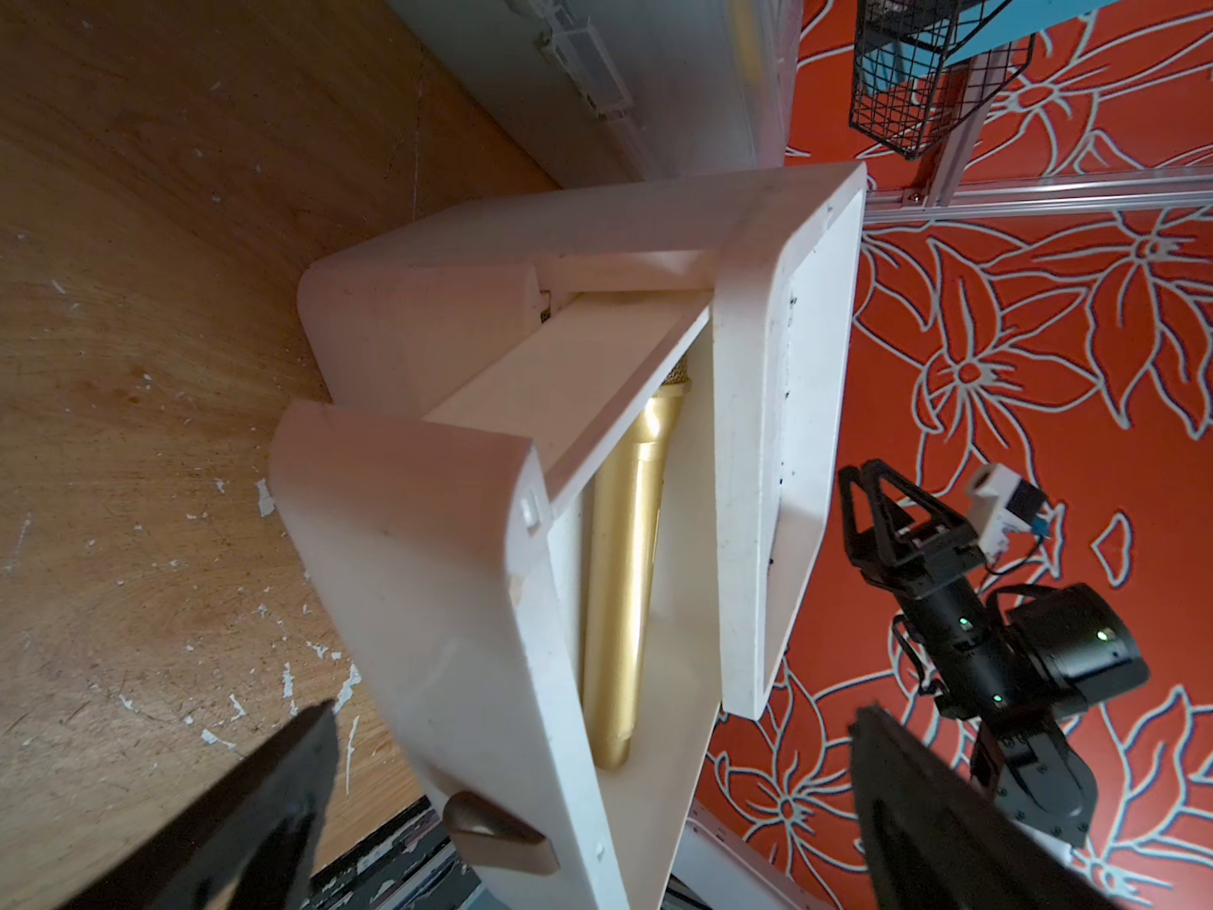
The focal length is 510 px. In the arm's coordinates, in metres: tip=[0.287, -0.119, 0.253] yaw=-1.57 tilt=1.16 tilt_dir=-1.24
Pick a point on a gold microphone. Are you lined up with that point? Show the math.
Gold microphone: pixel (631, 472)
Going straight down, the gripper lands at: (17, 537)
Error right in the picture ≈ 0.146 m
Error up in the picture ≈ 0.011 m
Picture right, in the arm's axes = (cos(yaw), sin(yaw)) = (cos(-1.57), sin(-1.57)) = (0.001, -1.000)
Picture up, in the arm's axes = (-sin(yaw), cos(yaw)) = (1.000, 0.001)
Move = error right × picture right + error up × picture up = 0.146 × (0.001, -1.000) + 0.011 × (1.000, 0.001) = (0.011, -0.146) m
New position = tip + move = (0.287, -0.119) + (0.011, -0.146) = (0.298, -0.265) m
Distance to move = √(0.011² + (-0.146)²) = 0.146 m
Lined up (within 0.02 m)? 0.146 ≥ 0.02, so no
